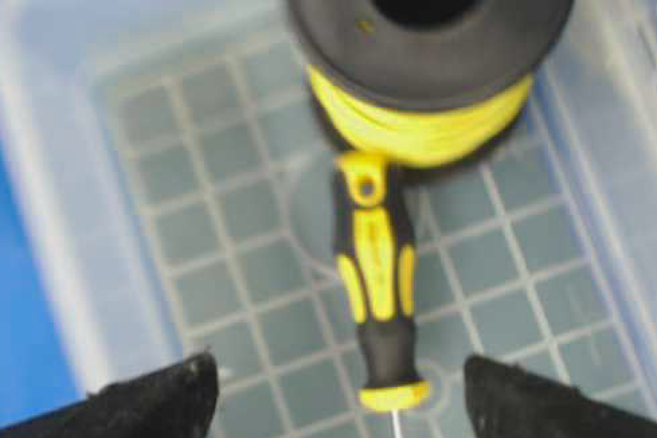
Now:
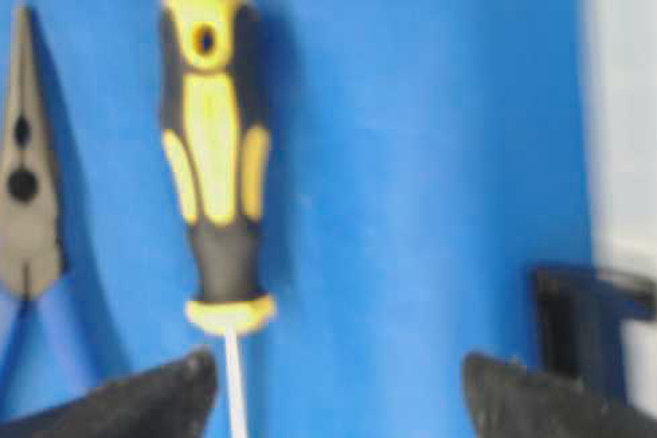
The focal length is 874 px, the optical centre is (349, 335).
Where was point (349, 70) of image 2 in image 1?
[19, 315]
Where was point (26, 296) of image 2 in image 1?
out of view
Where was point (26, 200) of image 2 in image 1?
out of view
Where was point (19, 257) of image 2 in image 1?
out of view
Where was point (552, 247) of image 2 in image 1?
hidden
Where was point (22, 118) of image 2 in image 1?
out of view
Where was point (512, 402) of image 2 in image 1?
on the gripper
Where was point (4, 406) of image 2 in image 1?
out of view
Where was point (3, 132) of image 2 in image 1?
out of view
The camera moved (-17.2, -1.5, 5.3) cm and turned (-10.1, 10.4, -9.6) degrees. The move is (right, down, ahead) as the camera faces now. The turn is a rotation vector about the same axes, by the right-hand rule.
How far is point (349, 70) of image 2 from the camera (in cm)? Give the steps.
Match in image 1: (19, 315)
Lens distortion: small
With the camera's turn undone = (19, 315) rotated by (10.1, -10.4, 9.6) degrees = (-167, 73)
Disparity in x = -167 − 349 = -516 px
Pixels from centre = -167 − 349 = -516 px
Depth = (focal length × move right − pixels from centre × move ahead) / disparity = (874 × (-17.2) − (-516) × 5.3) / (-516) = (-15032.8 − (-2734.8)) / (-516) = -12298 / (-516) = 23.8 cm
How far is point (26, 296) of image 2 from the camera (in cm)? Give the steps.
Match in image 1: out of view, so can't triangulate
Depth by eye ≈ 24.0 cm
